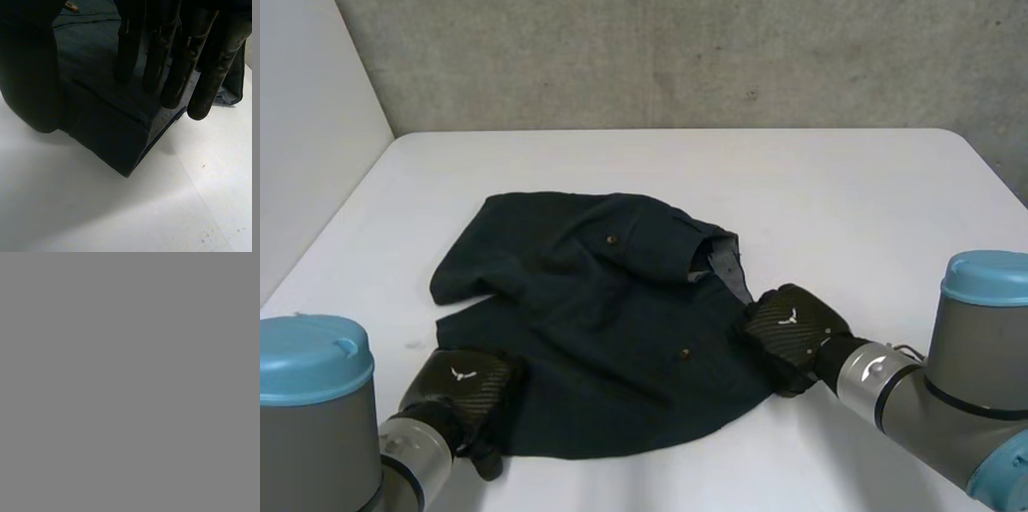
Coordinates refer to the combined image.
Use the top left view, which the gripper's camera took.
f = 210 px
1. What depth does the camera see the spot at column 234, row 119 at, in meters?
0.261 m from the camera.
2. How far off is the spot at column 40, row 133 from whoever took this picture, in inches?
4.4 in.
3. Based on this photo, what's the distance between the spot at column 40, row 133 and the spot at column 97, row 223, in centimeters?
The distance is about 5.5 cm.
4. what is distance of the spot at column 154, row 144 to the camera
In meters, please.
Roughly 0.152 m from the viewpoint.
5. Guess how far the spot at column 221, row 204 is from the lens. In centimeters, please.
About 14.8 cm from the camera.
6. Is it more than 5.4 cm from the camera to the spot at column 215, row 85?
yes
